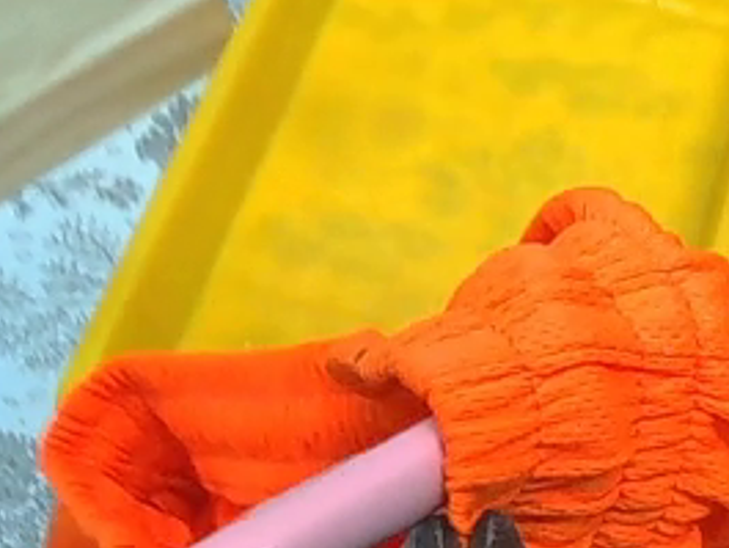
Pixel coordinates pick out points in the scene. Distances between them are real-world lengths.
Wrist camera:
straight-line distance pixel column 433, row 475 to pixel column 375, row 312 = 0.372 m
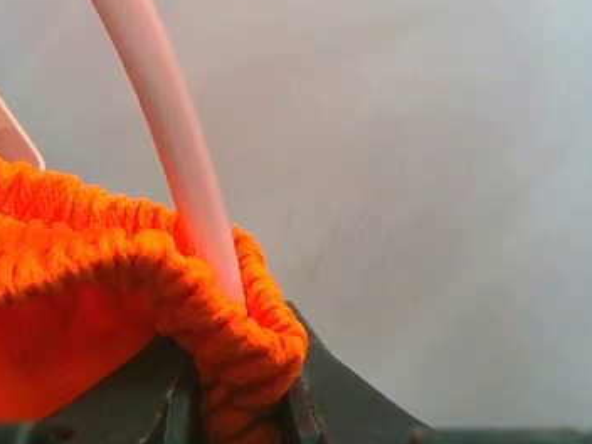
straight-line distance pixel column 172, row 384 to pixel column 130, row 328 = 0.030 m
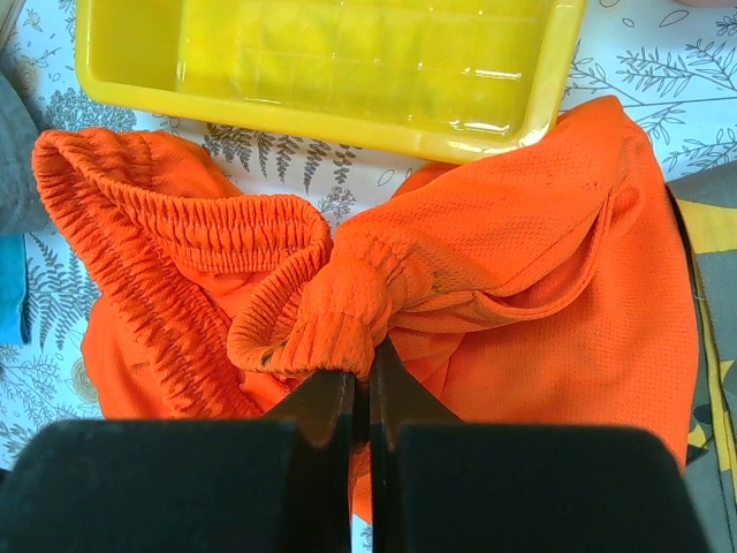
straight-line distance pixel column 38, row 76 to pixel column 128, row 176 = 0.208 m
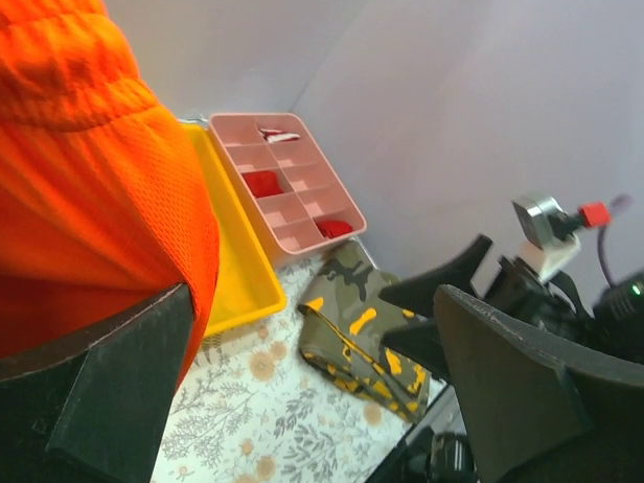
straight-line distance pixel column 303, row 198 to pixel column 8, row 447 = 0.795 m
